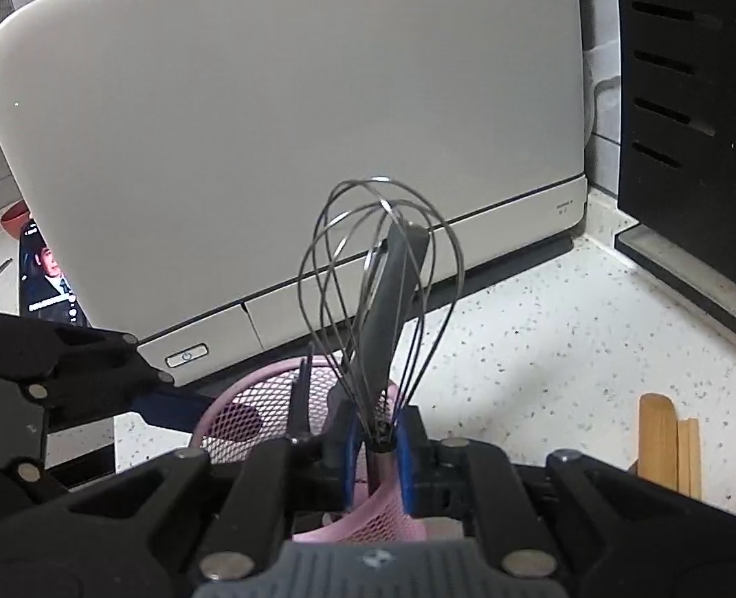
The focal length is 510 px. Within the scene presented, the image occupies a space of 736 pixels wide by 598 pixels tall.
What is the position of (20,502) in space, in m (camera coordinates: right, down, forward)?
(-0.099, 0.057, 0.113)

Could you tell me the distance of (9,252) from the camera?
0.67 meters

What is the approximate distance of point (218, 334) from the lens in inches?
12.87

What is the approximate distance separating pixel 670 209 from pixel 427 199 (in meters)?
0.16

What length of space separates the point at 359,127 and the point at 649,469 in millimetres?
249

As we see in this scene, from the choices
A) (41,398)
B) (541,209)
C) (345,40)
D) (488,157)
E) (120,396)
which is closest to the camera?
(41,398)

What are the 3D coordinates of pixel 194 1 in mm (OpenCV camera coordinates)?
(-87, -147, 215)

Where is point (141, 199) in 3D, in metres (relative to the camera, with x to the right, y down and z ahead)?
(-0.124, -0.054, 0.260)

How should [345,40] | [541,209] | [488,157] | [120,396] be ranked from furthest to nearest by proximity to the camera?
[541,209]
[488,157]
[345,40]
[120,396]

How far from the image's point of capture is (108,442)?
1.087 ft

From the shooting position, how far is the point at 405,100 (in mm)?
290

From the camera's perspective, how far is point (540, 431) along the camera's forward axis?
10.90 inches

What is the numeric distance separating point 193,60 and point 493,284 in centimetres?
26.7

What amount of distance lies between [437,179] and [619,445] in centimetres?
20.0

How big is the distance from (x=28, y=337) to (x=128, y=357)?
0.155ft

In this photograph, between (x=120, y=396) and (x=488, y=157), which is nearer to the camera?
(x=120, y=396)

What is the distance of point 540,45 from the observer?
0.30m

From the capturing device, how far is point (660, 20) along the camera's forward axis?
0.686 feet

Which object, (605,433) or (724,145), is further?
(605,433)

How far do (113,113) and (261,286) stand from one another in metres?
0.14

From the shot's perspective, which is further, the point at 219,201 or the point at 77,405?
the point at 219,201

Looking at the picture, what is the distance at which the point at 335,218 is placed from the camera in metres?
0.32

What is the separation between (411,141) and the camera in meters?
0.31
